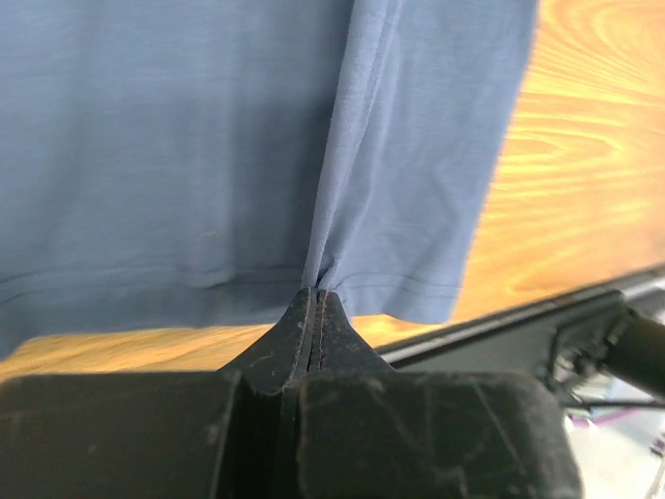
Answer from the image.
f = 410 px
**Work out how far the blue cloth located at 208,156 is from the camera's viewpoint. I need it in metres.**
0.152 metres

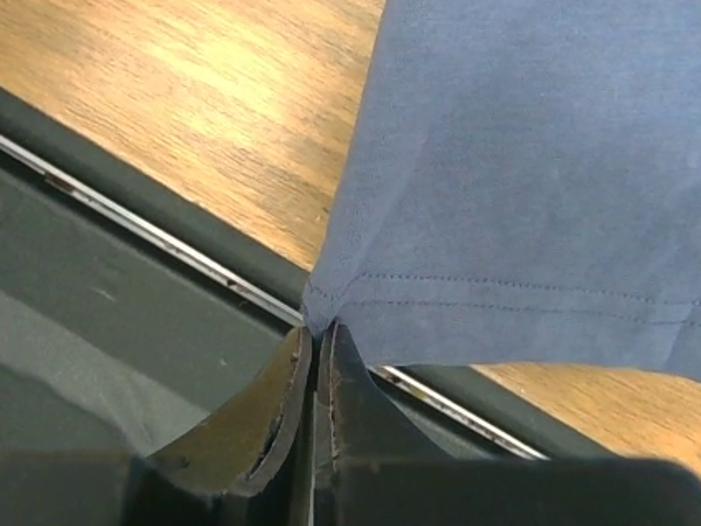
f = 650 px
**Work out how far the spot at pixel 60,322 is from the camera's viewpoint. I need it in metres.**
0.213 metres

